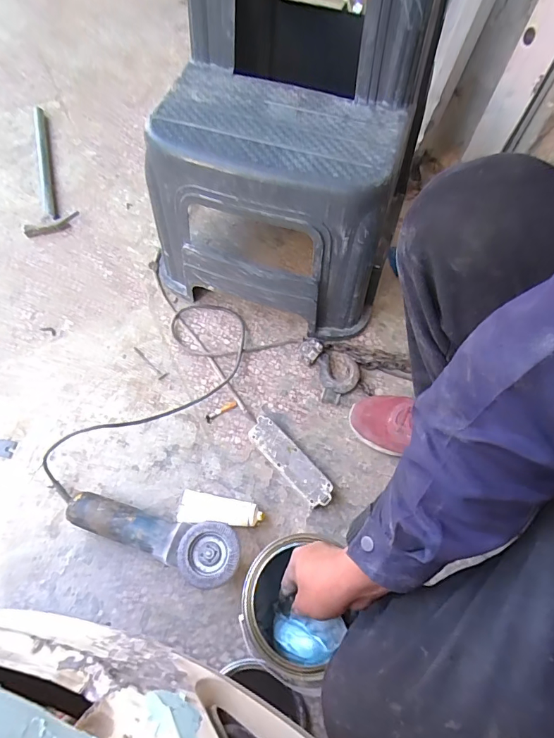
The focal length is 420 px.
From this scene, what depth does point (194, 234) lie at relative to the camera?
996mm

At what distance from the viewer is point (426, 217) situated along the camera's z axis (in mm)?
347

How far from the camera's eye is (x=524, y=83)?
0.77 meters

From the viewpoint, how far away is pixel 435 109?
97.0 centimetres

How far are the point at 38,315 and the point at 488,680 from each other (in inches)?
37.41

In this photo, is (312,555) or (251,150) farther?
(251,150)

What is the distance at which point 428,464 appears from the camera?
35.7 centimetres

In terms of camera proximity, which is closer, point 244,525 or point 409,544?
point 409,544

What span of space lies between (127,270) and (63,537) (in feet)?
1.85

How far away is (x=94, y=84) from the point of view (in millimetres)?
1305

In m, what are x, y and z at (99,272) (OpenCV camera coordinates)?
(-0.401, -0.218, 0.947)

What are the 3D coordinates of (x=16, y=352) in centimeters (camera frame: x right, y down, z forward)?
(-52.9, -3.4, 85.4)

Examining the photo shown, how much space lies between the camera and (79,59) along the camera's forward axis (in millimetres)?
1377

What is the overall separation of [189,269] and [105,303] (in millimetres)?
229

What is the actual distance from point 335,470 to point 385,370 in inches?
8.95

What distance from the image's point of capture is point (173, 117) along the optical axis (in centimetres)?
66.9

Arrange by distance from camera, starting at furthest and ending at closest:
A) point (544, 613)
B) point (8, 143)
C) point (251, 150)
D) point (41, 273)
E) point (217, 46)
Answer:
point (8, 143) → point (41, 273) → point (217, 46) → point (251, 150) → point (544, 613)

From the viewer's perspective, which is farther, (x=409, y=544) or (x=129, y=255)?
(x=129, y=255)

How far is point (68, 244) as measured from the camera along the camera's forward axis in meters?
0.98

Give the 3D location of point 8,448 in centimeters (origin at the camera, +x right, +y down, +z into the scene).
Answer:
(-48.6, 14.4, 76.2)

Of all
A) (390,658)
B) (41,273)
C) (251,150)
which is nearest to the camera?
(390,658)

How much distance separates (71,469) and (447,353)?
25.91 inches

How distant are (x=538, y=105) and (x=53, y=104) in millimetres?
1275
